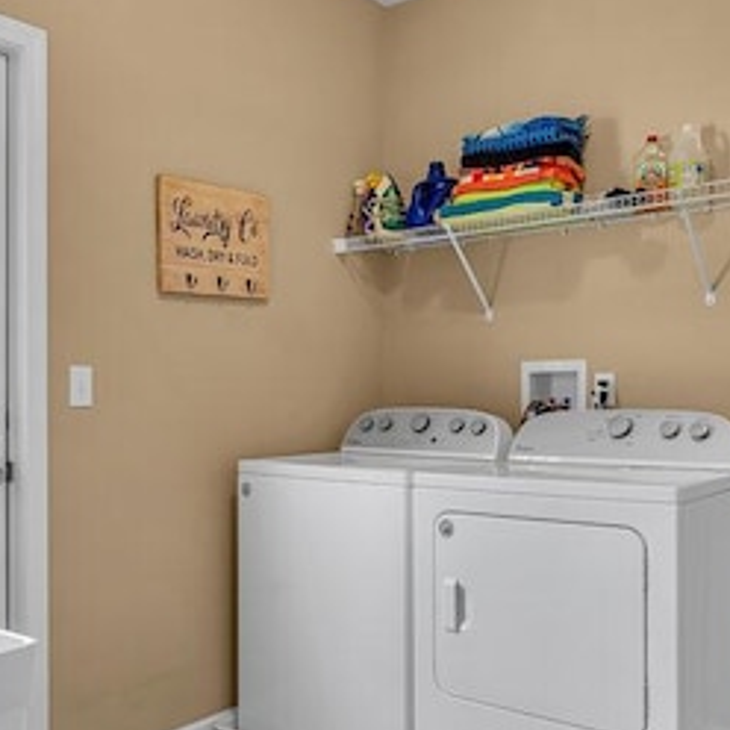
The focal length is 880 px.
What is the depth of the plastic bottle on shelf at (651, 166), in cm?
262.3
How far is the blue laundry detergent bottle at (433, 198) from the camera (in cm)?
305.5
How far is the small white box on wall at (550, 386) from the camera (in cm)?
294.5
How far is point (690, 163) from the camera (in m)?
2.619
